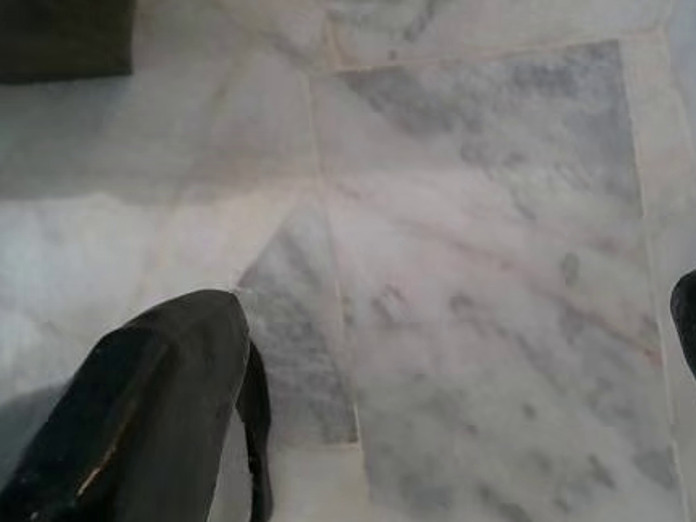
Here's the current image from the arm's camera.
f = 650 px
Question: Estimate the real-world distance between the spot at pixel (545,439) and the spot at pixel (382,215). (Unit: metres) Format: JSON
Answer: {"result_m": 0.277}

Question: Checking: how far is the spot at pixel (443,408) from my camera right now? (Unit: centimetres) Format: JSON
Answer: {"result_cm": 63.2}

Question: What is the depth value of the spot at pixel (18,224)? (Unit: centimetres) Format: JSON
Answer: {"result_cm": 61.5}

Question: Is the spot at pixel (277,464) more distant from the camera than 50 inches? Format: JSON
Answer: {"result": false}

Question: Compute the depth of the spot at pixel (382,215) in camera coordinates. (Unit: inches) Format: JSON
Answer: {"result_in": 25.0}

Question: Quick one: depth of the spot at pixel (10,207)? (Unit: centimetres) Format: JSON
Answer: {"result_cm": 61.5}

